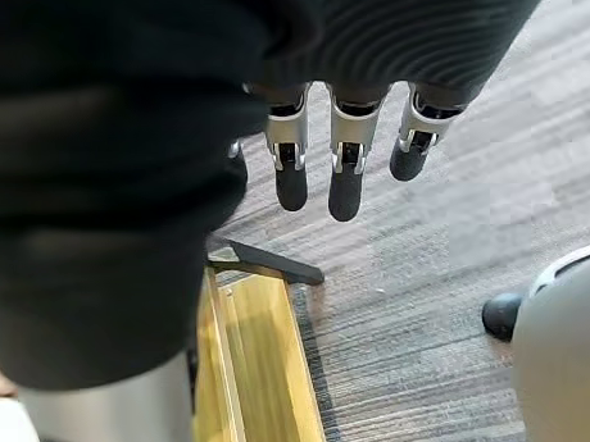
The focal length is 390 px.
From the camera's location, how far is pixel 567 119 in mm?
502

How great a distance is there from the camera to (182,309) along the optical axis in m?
0.06

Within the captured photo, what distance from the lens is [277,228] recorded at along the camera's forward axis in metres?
0.67

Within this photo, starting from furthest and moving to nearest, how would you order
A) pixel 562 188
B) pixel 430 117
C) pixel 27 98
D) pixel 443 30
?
pixel 562 188
pixel 430 117
pixel 443 30
pixel 27 98

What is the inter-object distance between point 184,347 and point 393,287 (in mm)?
530

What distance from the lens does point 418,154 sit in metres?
0.15

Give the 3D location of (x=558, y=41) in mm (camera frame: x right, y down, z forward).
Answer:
(372, -254, 524)

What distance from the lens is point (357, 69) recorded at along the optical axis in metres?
0.07

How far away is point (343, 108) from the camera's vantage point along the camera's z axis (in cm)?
11.9

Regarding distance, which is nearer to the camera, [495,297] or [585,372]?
[585,372]

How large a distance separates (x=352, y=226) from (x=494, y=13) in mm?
553

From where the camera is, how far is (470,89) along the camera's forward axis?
96 mm

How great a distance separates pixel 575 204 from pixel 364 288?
30.1 cm

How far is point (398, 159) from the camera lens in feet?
0.51

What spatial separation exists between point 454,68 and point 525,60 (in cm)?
58.5

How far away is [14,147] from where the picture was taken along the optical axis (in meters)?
0.04

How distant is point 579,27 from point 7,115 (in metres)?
0.69

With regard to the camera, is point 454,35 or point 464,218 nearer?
point 454,35

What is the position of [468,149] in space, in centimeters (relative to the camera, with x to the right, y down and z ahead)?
(25.3, -10.6, 55.1)

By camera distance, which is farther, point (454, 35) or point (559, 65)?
point (559, 65)

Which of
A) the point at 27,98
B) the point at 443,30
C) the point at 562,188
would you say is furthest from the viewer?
the point at 562,188

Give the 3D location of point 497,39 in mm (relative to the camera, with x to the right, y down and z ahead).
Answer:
(38, -34, 70)

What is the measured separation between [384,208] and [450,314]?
181mm
